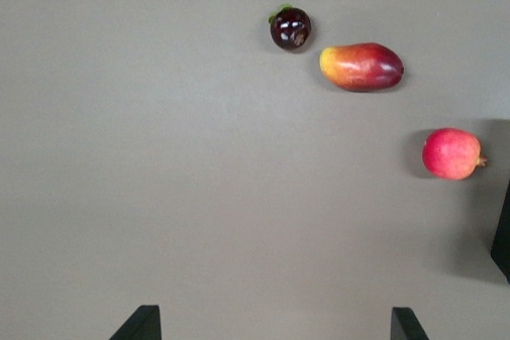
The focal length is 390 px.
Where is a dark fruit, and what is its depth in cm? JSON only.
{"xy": [289, 23], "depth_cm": 56.2}
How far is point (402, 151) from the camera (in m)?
0.614
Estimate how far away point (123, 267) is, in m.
0.703
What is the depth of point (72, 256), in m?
0.712
